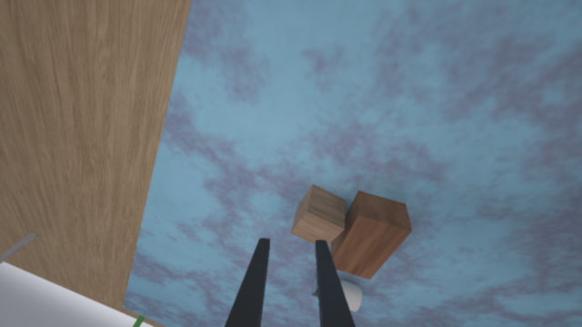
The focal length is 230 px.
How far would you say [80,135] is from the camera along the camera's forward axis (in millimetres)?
1243

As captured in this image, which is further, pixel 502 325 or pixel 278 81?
pixel 502 325

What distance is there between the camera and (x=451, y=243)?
19.6 centimetres

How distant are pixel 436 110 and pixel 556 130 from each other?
6.3 cm

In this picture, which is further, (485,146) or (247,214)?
(247,214)

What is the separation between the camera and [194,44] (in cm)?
14.3

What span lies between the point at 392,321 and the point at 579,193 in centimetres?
24.7

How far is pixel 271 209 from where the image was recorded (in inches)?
8.66

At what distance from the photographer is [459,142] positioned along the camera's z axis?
143mm

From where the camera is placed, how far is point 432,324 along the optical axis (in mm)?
283

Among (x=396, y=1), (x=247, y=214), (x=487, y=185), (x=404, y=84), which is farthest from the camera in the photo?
(x=247, y=214)

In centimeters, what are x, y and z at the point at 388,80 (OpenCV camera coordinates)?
(5.5, -4.7, 13.1)

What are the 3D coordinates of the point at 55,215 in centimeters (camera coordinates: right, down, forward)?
(-193.7, 43.1, 190.1)

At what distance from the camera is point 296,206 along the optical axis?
0.210 meters

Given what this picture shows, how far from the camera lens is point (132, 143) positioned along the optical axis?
1189 millimetres

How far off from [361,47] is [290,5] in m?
0.043

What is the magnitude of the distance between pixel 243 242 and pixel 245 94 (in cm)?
17.7

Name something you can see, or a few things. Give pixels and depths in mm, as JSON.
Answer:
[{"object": "block", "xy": [370, 234], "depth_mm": 172}]
